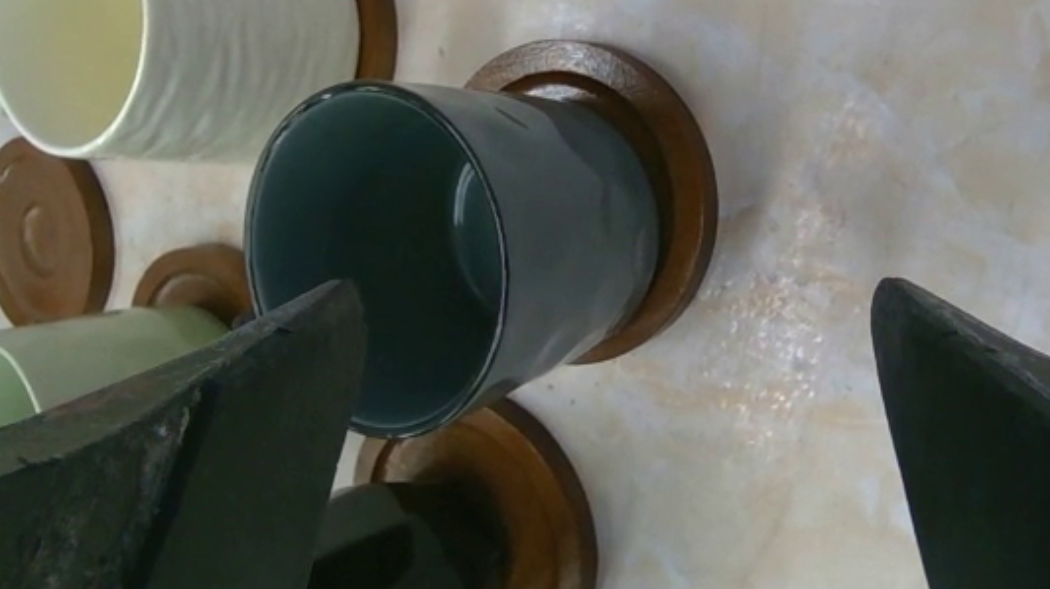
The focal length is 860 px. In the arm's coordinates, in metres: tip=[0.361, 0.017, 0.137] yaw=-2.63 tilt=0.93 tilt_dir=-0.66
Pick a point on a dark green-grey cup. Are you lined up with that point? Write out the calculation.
Dark green-grey cup: at (450, 196)
Where the gripper would land if lowered vertically: (810, 237)
Gap right in the image ≈ -0.116 m
Gap up in the image ≈ 0.010 m
Image right, in the arm's axes = (cos(yaw), sin(yaw)) = (cos(-2.63), sin(-2.63)) = (-0.872, -0.490)
Image up, in the arm's axes = (-sin(yaw), cos(yaw)) = (0.490, -0.872)
Move = gap right * image right + gap up * image up = -0.116 * (-0.872, -0.490) + 0.010 * (0.490, -0.872) = (0.106, 0.048) m
New position = tip + move = (0.361, 0.017) + (0.106, 0.048) = (0.467, 0.065) m
Distance to move = sqrt(0.106^2 + 0.048^2) = 0.116 m
Lined up (within 0.02 m)? 0.116 >= 0.02, so no
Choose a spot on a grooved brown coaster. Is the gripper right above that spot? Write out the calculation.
Grooved brown coaster: at (44, 213)
Where the gripper would land if lowered vertically: (810, 237)
Gap right in the image ≈ -0.410 m
Gap up in the image ≈ -0.011 m (measured parallel to the ground, though from here the point appears above the landing spot)
Image right, in the arm's axes = (cos(yaw), sin(yaw)) = (cos(-2.63), sin(-2.63)) = (-0.872, -0.490)
Image up, in the arm's axes = (-sin(yaw), cos(yaw)) = (0.490, -0.872)
Move = gap right * image right + gap up * image up = -0.410 * (-0.872, -0.490) + (-0.011) * (0.490, -0.872) = (0.352, 0.210) m
New position = tip + move = (0.361, 0.017) + (0.352, 0.210) = (0.713, 0.227) m
Distance to move = sqrt(0.352^2 + 0.210^2) = 0.410 m
Lined up (within 0.02 m)? 0.410 >= 0.02, so no
